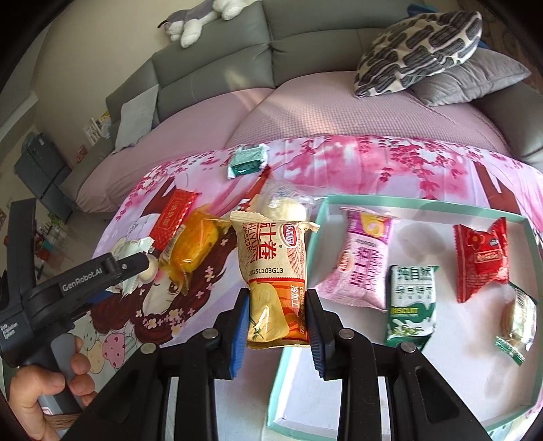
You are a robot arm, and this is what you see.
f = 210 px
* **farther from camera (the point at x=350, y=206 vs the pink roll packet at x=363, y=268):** the point at x=350, y=206
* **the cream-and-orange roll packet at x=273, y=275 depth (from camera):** 11.1 centimeters
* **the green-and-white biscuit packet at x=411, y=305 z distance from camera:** 13.3 centimeters
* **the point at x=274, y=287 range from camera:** 10.8 centimeters
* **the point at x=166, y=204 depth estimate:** 34.7 centimeters
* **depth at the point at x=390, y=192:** 23.1 centimeters
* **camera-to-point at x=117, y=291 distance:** 19.2 centimeters
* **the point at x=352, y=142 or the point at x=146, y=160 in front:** the point at x=352, y=142
